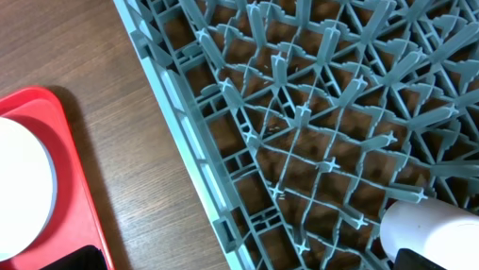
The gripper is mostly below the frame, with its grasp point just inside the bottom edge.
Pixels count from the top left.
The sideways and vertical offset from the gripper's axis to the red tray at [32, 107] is 0.29m to the left and 0.05m down.
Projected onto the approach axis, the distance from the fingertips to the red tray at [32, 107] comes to 0.32m.
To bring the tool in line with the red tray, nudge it left.
